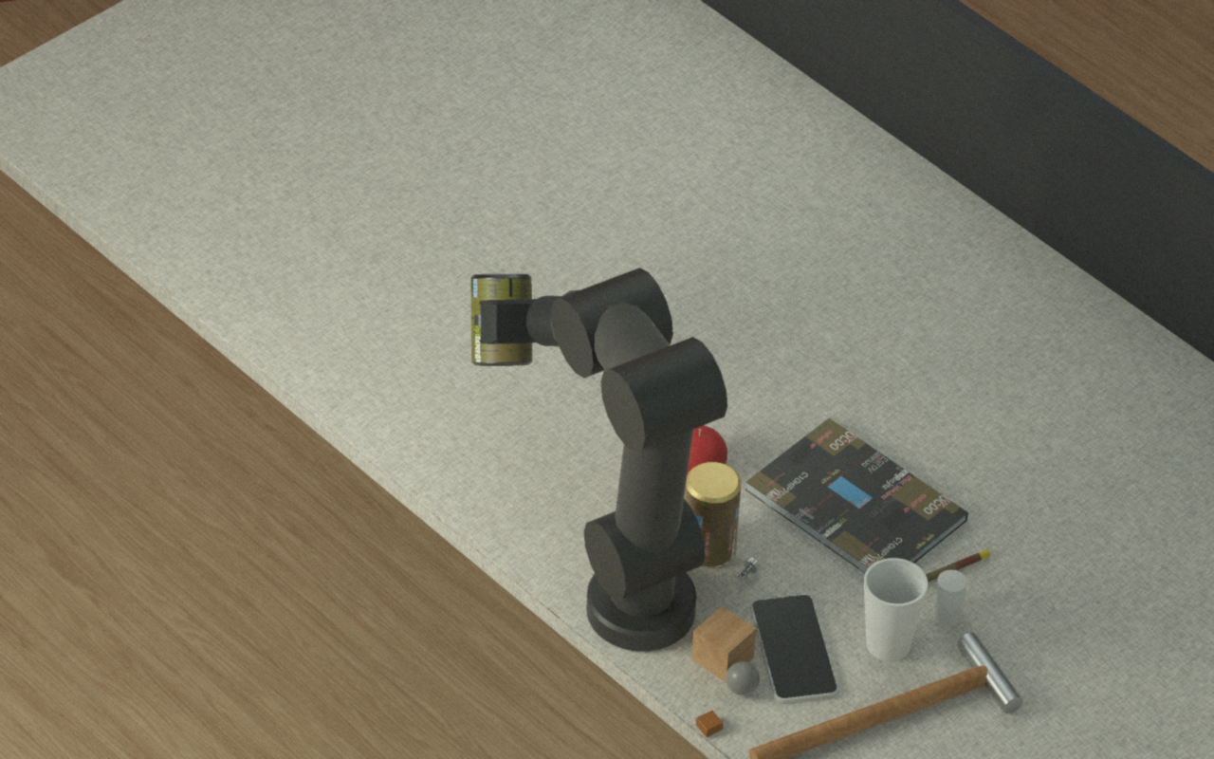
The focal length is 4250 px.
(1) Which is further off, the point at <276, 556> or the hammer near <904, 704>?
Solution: The point at <276, 556>.
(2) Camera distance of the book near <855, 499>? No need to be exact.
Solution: 5.2 m.
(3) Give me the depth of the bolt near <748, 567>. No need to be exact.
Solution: 5.1 m.
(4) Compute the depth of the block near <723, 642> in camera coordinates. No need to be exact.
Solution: 5.0 m.
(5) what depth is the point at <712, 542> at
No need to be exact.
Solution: 5.1 m.
